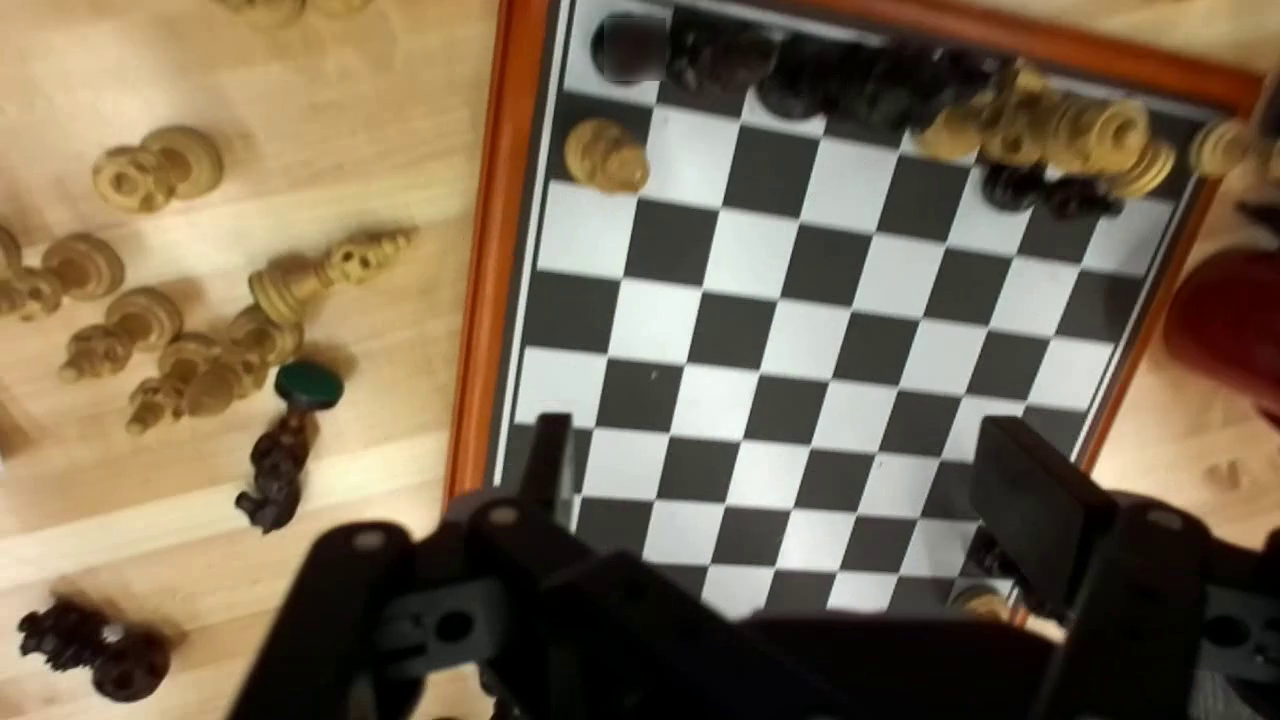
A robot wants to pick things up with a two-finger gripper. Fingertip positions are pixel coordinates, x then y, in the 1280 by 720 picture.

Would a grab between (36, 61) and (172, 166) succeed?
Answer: No

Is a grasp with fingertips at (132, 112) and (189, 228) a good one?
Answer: Yes

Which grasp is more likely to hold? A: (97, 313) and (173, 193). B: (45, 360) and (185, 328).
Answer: B

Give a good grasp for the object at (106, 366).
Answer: [[33, 286], [182, 393]]

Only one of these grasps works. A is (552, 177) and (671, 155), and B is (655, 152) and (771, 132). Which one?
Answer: A

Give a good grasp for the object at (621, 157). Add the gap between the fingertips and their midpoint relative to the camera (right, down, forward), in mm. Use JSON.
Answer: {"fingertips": [[574, 207], [633, 104]], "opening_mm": 43, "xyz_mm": [-14, -76, 273]}

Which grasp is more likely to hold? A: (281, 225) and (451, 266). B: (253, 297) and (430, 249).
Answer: A

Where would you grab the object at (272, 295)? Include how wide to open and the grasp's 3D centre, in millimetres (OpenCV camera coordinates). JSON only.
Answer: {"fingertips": [[318, 221], [358, 306]], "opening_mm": 40, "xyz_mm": [-133, -42, 323]}

